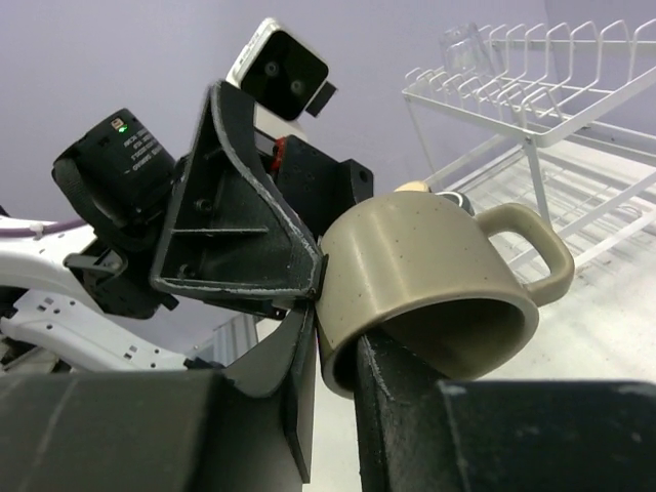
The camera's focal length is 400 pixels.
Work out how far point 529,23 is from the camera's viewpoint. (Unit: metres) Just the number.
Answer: 0.672
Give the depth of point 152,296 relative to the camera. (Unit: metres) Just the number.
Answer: 0.293
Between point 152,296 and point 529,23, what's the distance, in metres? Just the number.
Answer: 0.728
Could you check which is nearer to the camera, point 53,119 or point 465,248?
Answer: point 465,248
